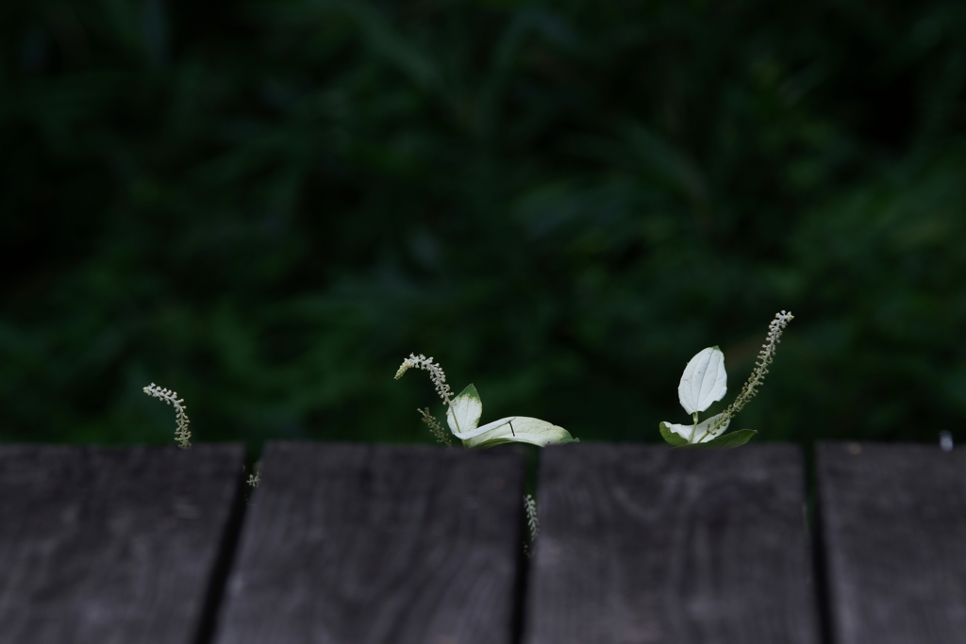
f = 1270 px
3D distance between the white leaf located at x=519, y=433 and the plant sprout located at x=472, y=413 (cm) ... 4.0
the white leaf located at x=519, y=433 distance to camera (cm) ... 94.7
